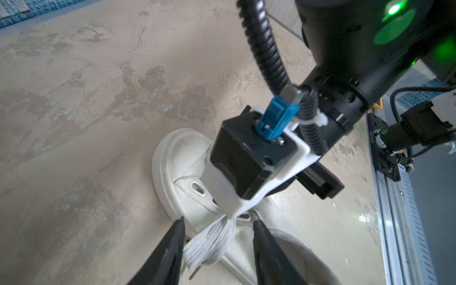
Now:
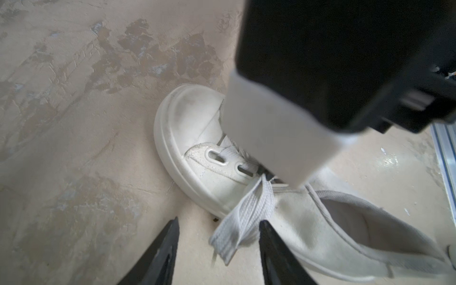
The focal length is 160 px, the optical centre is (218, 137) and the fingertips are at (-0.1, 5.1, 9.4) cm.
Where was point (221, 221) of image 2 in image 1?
[192, 237]
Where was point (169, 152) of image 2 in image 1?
[162, 178]
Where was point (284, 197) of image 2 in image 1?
[243, 229]
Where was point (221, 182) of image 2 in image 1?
[197, 208]
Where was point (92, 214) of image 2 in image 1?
[88, 218]
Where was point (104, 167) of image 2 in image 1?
[106, 179]
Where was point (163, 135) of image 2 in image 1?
[160, 164]
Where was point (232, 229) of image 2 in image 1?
[199, 247]
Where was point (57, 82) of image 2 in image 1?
[84, 104]
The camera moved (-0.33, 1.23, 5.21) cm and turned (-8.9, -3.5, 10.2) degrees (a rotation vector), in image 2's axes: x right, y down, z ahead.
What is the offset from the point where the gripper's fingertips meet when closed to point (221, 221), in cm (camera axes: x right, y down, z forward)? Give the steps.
Match in image 1: (192, 237)
Lens distortion: small, but non-square pixels can throw off triangulation
Estimated depth ≈ 10.6 cm
Right of the camera ≈ 0.2 cm
Down from the camera ≈ 5.2 cm
From the fingertips = (right, down, depth) - fingertips = (0.2, 5.2, 10.6) - (-0.1, 5.1, 9.4) = (0.3, 0.1, 1.2) cm
Is that point where the fingertips would close? maybe
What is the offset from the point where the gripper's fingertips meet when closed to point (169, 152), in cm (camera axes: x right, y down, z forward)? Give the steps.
Match in image 1: (162, 178)
Lens distortion: small, but non-square pixels can throw off triangulation
Estimated depth ≈ 13.3 cm
Right of the camera = (x - centre x) · depth / focal length = (169 - 218) · 13.3 / 160 = -4.1 cm
Down from the camera = (y - centre y) · depth / focal length = (152 - 137) · 13.3 / 160 = 1.2 cm
From the fingertips = (right, down, depth) - fingertips = (-4.1, 1.2, 13.3) - (-0.1, 5.1, 9.4) = (-4.0, -3.9, 3.9) cm
Is that point where the fingertips would close? no
